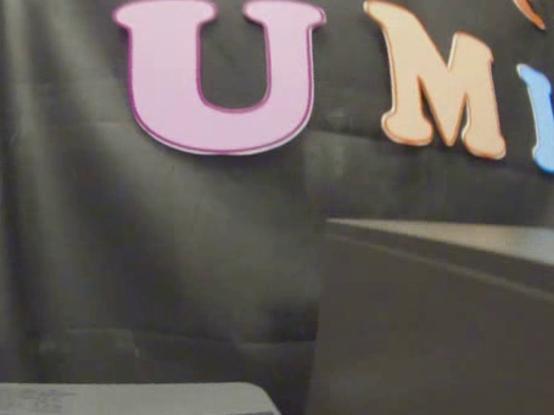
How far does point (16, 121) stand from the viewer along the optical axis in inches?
18.42

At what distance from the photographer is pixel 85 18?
51.0 cm

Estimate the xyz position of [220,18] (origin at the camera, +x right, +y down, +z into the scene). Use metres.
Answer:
(-0.063, -0.337, 0.547)

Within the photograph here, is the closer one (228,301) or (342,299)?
(342,299)

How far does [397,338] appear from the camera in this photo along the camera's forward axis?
0.250 metres

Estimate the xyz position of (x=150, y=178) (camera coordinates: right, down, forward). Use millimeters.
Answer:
(-171, -50, 531)

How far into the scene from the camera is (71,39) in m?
0.506

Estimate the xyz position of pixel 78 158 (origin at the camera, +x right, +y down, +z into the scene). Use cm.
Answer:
(-26.7, -8.8, 50.4)

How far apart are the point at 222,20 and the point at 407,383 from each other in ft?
1.901

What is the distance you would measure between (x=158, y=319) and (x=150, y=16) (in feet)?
1.733

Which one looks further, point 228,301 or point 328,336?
point 228,301

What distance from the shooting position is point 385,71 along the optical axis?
1.961 feet

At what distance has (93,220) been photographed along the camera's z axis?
50.8cm

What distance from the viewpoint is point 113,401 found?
1.033ft

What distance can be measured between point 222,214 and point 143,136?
0.168 metres

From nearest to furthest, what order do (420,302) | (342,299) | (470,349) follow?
1. (470,349)
2. (420,302)
3. (342,299)

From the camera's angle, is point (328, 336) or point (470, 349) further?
point (328, 336)

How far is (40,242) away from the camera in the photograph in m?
0.477

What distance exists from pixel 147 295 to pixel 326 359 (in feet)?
0.980

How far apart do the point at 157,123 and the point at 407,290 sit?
42.4 cm

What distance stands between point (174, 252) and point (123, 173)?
0.481 feet

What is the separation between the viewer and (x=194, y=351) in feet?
1.789

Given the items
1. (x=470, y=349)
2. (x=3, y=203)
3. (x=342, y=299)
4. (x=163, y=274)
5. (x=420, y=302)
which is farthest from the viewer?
(x=163, y=274)
